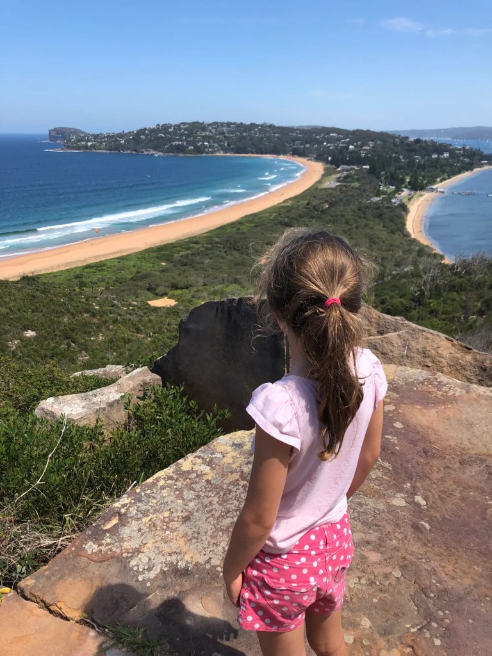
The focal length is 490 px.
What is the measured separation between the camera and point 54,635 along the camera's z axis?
2.14 meters

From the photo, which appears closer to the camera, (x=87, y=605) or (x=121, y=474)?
(x=87, y=605)

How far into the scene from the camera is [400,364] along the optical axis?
4918 mm

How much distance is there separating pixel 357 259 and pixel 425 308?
1625cm

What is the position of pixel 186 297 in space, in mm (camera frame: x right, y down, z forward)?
(-3152, -1601, 25531)

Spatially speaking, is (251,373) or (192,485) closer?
(192,485)

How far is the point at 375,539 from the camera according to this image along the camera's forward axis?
274 centimetres

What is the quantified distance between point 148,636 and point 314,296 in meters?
1.72

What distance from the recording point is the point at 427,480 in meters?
3.23

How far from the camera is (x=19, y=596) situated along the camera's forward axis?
92.8 inches

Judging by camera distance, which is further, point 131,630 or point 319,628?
point 131,630

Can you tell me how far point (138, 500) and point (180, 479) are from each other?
30 centimetres

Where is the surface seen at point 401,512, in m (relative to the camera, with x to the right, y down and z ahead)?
(0.95, 1.12, 2.95)

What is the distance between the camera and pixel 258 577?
5.00ft

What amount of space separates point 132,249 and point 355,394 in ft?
126

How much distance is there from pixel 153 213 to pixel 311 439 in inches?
2156

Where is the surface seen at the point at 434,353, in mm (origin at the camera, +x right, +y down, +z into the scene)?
(1946, 268, 5004)

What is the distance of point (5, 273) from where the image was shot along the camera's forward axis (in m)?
29.9

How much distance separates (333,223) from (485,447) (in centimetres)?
4275

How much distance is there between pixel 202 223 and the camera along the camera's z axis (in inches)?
1898

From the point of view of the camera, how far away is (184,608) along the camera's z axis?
2281mm

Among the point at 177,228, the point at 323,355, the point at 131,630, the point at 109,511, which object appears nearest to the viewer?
the point at 323,355

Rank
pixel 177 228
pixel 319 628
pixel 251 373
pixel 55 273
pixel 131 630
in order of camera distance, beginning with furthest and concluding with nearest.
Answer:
pixel 177 228 > pixel 55 273 > pixel 251 373 > pixel 131 630 > pixel 319 628
